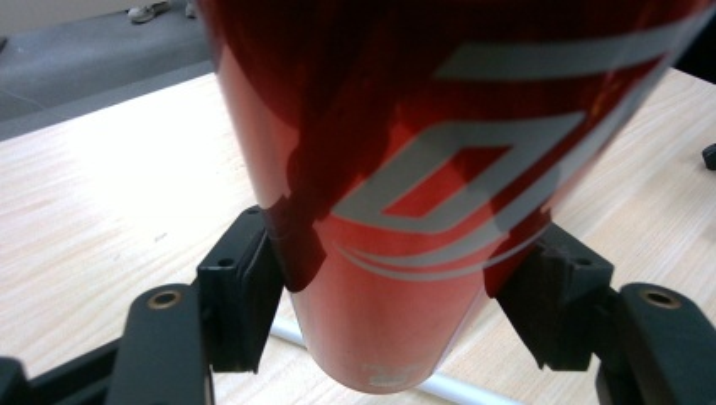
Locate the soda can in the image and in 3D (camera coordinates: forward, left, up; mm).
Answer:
[406,194], at (48, -7, 1)

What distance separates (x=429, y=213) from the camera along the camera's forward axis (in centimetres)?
5.1

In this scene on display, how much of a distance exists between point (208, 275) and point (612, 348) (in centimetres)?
7.6

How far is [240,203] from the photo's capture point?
0.307 m

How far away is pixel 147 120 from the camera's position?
1.240ft

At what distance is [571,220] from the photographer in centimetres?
30.5

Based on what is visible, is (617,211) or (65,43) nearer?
(617,211)

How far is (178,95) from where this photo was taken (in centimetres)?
41.0

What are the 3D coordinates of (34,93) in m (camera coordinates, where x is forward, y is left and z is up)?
(1.487, 1.318, 0.445)

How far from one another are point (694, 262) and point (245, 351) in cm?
35.5

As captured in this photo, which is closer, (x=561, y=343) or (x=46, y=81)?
(x=561, y=343)

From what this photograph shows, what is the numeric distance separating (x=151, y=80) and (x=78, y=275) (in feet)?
5.246

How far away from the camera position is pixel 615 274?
27.3 cm

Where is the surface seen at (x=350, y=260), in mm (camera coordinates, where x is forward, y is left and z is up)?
(61, 1, -10)

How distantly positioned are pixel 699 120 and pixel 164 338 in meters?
0.545

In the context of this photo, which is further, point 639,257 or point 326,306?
point 639,257

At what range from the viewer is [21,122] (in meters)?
1.368

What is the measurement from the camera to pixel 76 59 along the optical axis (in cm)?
167.2
